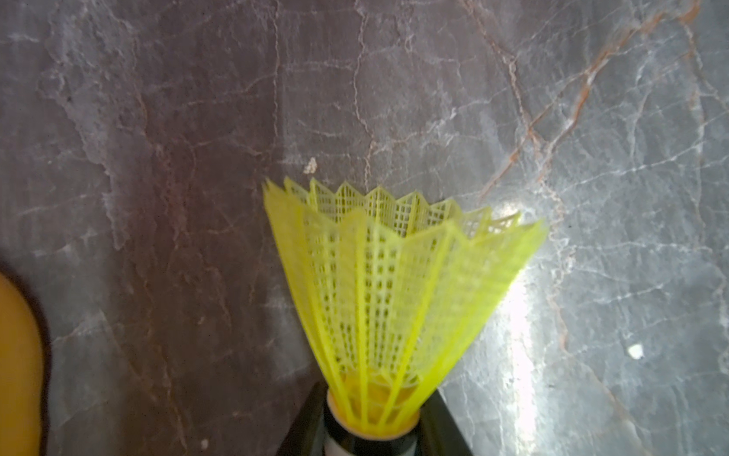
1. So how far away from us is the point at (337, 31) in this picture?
10.9 cm
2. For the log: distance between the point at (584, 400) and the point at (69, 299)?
18.1 cm
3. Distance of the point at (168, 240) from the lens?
10.6 cm
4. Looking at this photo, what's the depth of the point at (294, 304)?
10.2 cm
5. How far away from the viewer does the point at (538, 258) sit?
9.9 cm
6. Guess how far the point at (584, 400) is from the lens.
9.5 cm
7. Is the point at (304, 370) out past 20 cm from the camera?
no
